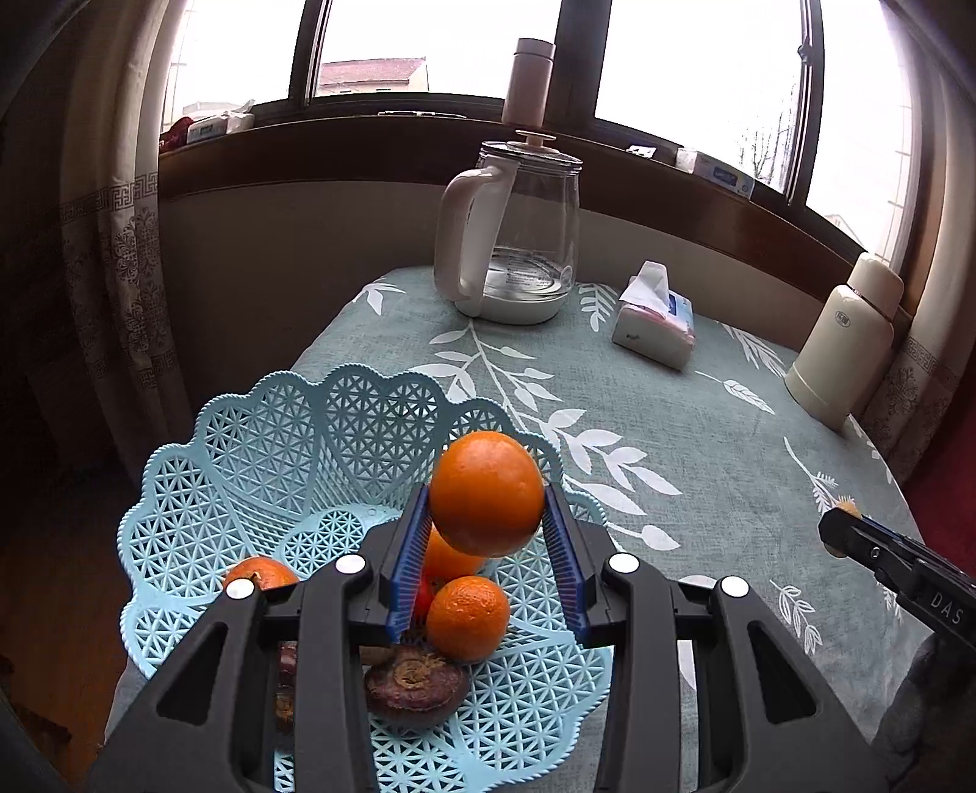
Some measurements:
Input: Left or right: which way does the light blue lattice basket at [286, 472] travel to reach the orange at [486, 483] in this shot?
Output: Right
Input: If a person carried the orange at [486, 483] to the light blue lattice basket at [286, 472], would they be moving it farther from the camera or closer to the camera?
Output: Farther
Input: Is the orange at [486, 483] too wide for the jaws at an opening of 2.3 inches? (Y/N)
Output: N
